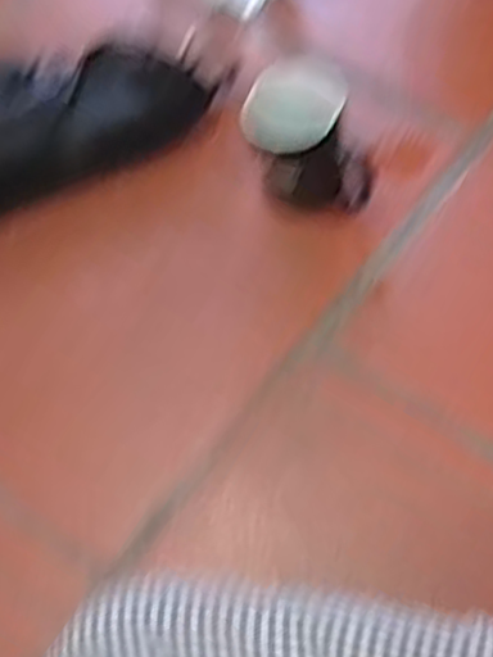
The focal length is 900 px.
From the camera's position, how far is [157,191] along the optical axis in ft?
2.801

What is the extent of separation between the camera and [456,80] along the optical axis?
972mm

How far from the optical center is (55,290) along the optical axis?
832mm

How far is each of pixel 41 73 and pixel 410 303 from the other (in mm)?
420

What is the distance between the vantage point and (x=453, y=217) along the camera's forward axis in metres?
0.835

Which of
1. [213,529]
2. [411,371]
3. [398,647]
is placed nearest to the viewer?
[398,647]

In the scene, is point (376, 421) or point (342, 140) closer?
point (376, 421)

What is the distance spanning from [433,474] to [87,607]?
1.009 ft

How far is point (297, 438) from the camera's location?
71.6cm

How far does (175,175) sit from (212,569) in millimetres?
372

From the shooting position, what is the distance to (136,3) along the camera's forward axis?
1.029 m

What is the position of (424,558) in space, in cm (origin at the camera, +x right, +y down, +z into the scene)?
(14.0, 18.2, 68.7)

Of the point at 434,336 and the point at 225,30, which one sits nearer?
the point at 434,336

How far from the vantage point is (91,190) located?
2.802 feet

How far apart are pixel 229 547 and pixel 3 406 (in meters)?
0.246

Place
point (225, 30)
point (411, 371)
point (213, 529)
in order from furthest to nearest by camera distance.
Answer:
point (225, 30) → point (411, 371) → point (213, 529)

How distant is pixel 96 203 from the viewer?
850mm

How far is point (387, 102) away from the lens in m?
0.872

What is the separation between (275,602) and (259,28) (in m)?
0.654

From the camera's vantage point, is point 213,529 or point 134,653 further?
point 213,529

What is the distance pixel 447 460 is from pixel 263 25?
1.656 feet

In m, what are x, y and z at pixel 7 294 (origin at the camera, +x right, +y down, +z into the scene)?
(-0.210, -0.028, 0.835)

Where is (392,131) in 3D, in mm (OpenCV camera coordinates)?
(138, -184, 858)
